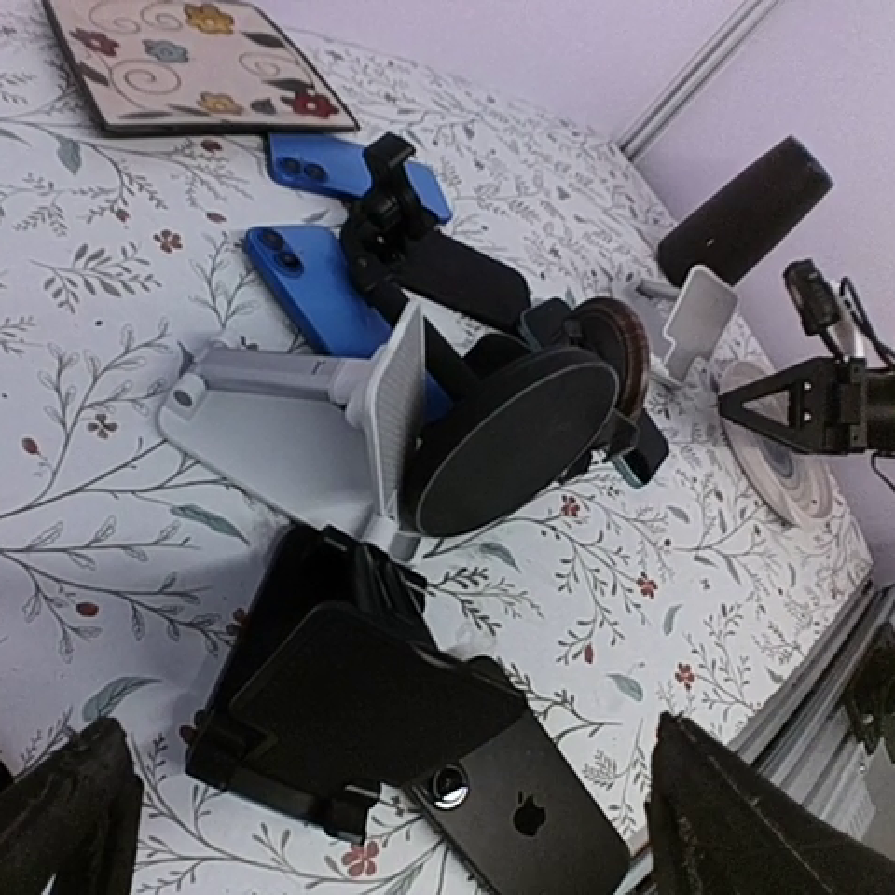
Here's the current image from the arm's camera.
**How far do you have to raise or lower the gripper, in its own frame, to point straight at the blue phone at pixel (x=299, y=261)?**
up: 2.9 cm

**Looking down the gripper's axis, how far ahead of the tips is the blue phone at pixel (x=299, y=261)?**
roughly 28.6 cm

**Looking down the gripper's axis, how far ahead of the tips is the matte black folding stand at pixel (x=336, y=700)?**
roughly 5.9 cm

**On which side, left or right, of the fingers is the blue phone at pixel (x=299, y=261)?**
left

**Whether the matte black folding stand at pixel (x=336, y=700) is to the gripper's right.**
nope

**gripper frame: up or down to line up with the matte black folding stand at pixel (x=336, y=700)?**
down

